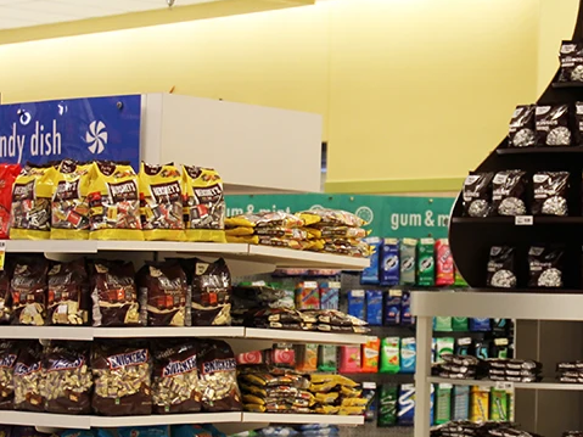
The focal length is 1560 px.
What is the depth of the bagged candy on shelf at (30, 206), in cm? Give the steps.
Edges: (36, 166), (28, 239)
Physical size ~ 24.6 cm
Apparent size = sqrt((36 - 28)**2 + (239 - 166)**2) = 73 px
Depth = focal length * physical size / apparent size = 1560 * 24.6 / 73 = 525.7 cm
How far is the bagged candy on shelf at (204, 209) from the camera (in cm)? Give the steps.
Edges: (202, 167), (207, 241)
Physical size ~ 25.6 cm
Apparent size = sqrt((207 - 202)**2 + (241 - 167)**2) = 74 px
Depth = focal length * physical size / apparent size = 1560 * 25.6 / 74 = 539.7 cm
